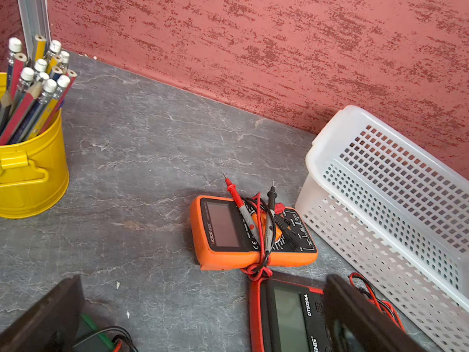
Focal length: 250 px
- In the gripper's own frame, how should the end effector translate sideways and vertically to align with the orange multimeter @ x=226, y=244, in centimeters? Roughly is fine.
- right 3 cm, down 13 cm
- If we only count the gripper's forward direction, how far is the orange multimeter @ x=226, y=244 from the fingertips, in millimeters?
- 141 mm
